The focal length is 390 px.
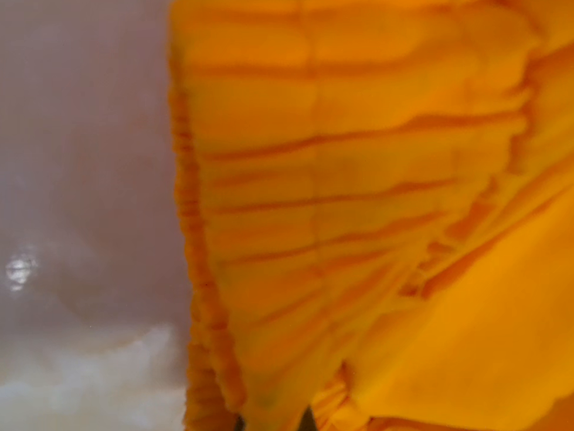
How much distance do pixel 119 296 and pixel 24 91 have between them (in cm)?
5.3

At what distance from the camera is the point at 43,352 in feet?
0.34

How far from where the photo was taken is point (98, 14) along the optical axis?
83mm

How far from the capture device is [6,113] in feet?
0.28

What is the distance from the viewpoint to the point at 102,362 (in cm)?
11.2

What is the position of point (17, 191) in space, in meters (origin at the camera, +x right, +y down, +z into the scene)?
(-0.063, -0.005, 0.090)

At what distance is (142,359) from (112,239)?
0.118 feet

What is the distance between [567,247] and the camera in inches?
4.59

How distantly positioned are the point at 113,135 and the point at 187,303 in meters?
0.05

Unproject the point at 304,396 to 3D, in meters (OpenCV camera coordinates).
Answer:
(0.003, 0.035, 0.086)

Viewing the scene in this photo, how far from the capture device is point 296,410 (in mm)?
82

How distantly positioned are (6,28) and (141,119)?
0.03 meters

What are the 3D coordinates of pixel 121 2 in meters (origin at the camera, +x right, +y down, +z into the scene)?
(-0.037, -0.044, 0.083)

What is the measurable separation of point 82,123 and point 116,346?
5.8 centimetres

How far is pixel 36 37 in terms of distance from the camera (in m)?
0.08

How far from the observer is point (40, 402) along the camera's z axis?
0.11m

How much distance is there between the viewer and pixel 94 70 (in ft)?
0.28

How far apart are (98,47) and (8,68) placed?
19mm
